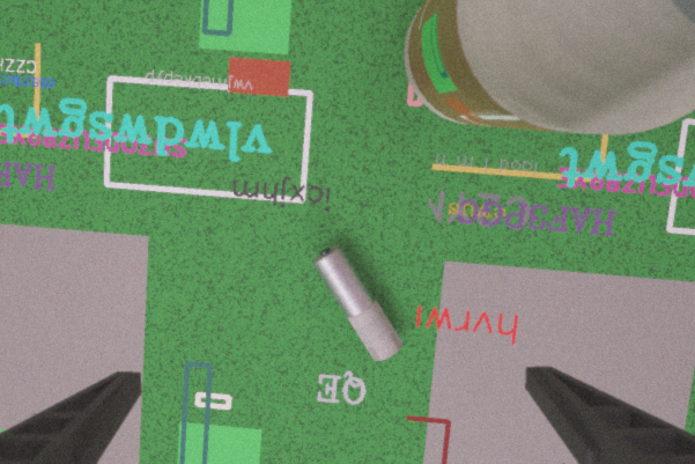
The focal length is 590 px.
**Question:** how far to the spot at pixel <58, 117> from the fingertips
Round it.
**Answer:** 18 cm

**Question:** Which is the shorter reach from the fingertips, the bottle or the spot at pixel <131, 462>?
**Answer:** The bottle

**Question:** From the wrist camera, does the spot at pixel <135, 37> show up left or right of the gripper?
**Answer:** Left

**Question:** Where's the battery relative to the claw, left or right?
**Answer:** Right

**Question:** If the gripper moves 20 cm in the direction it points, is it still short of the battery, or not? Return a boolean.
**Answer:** False

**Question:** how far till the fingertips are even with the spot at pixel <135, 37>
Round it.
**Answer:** 12 cm

